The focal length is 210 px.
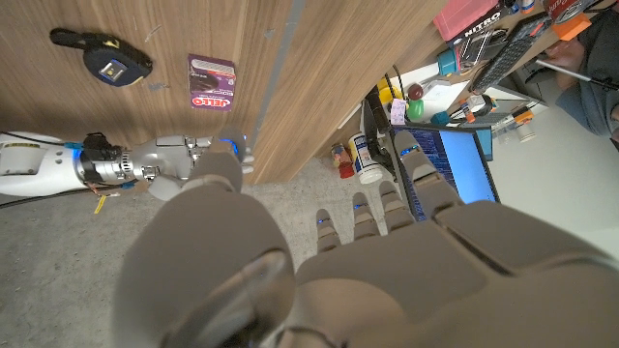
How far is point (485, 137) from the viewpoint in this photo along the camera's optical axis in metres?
1.50

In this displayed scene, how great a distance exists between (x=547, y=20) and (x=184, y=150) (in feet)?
3.48

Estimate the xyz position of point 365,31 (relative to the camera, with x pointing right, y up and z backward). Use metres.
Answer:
(0.102, 0.263, -0.401)

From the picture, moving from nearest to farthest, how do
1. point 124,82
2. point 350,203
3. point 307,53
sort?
point 124,82
point 307,53
point 350,203

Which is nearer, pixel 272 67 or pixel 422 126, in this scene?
pixel 272 67

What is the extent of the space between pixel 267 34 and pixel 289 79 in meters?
0.11

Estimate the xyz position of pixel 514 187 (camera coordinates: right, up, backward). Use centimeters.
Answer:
(156.5, -1.7, -164.9)

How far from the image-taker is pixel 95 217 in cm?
67.4

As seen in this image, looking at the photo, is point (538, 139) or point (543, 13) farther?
point (538, 139)

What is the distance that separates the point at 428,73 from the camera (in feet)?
2.51

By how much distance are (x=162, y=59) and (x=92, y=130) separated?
0.825ft

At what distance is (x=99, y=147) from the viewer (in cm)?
33.8

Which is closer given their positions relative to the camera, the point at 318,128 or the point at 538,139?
the point at 318,128

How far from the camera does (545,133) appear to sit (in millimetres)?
1486

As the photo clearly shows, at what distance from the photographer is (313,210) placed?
1043mm

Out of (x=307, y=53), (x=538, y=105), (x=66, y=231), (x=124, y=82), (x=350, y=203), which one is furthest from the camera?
(x=538, y=105)

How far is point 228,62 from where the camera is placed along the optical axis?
1.262ft

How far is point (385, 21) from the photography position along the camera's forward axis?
15.49 inches

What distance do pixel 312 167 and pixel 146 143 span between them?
0.80 metres

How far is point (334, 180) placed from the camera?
1169 mm

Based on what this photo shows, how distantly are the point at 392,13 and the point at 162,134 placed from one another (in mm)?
545

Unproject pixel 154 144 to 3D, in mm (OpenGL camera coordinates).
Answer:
(-288, 68, -395)

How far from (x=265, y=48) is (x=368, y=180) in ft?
2.48
